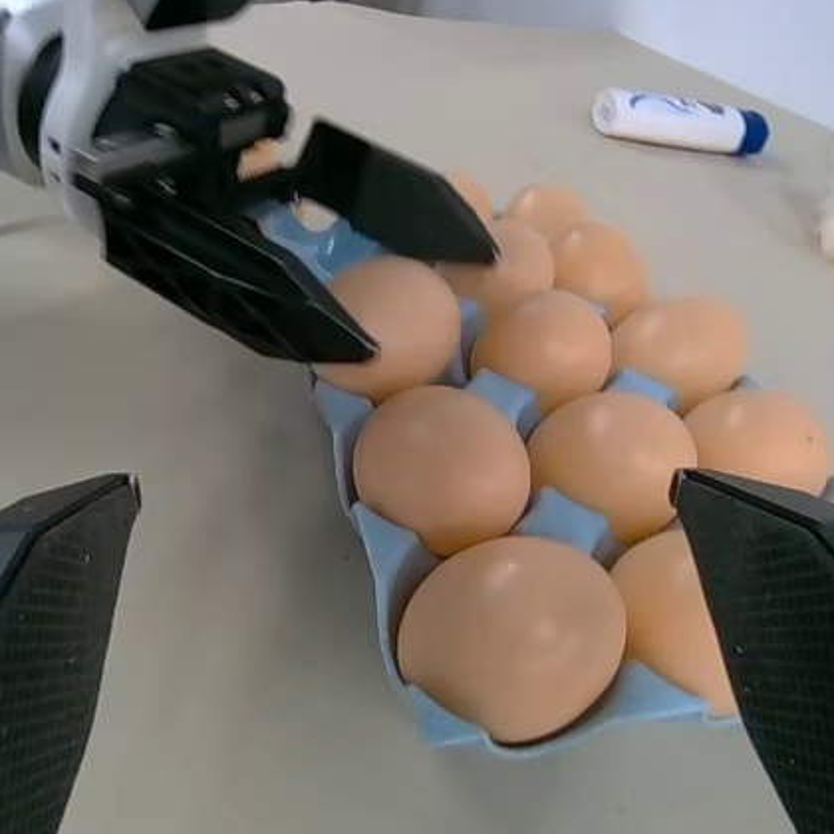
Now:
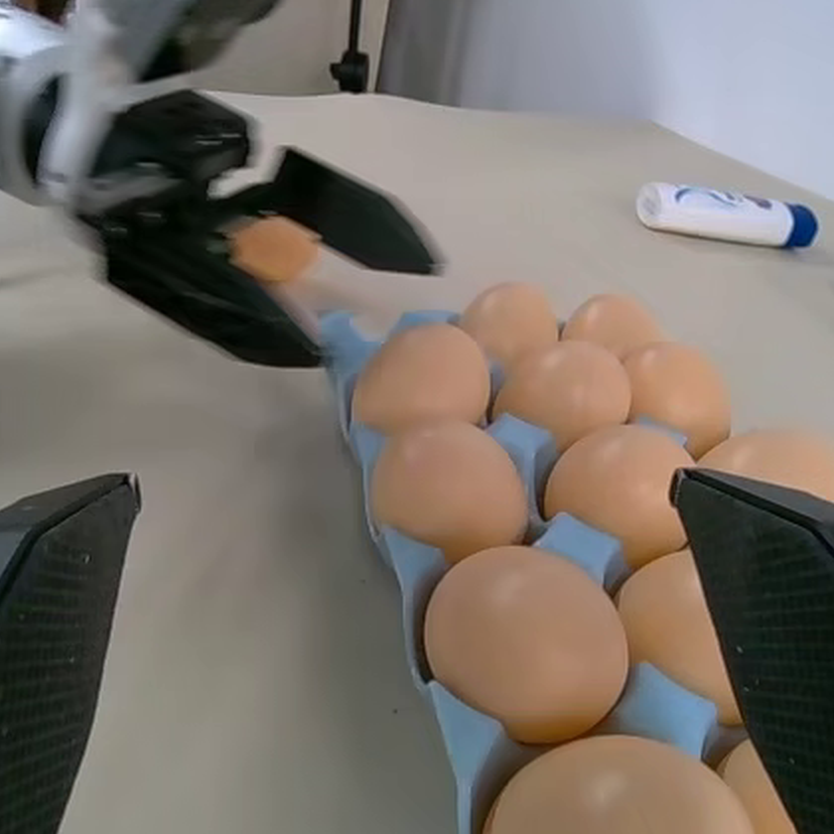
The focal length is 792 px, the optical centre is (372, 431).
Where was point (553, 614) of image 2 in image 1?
[481, 461]
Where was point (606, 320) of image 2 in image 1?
[549, 215]
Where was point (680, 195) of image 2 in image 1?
[635, 101]
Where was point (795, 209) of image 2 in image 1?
[747, 115]
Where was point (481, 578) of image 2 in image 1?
[419, 434]
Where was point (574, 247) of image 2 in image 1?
[530, 153]
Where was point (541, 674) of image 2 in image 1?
[470, 511]
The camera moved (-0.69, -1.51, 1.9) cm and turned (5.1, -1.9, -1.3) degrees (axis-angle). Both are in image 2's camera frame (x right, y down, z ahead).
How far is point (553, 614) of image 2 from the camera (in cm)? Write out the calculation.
In image 1: (481, 461)
Lens distortion: small
With the camera's turn undone = (481, 461) rotated by (-5.1, 1.9, 1.3) degrees = (507, 535)
Shift in y = 535 - 614 = -79 px
Pixels from centre = 535 - 431 = 104 px
Depth = (focal length * move down - pixels from centre * move ahead) / shift = (792 * (-1.51) - 104 * 1.9) / (-79) = (-1195.92 - 197.6) / (-79) = -1393.52 / (-79) = 17.6 cm
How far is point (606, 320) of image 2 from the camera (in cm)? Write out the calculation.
In image 1: (549, 215)
Lens distortion: small
With the camera's turn undone = (549, 215) rotated by (-5.1, 1.9, 1.3) degrees = (577, 292)
Shift in x = 577 - 606 = -29 px
Pixels from centre = 577 - 372 = 205 px
Depth = (focal length * move right - pixels from centre * move ahead) / shift = (792 * (-0.69) - 205 * 1.9) / (-29) = (-546.48 - 389.5) / (-29) = -935.98 / (-29) = 32.3 cm
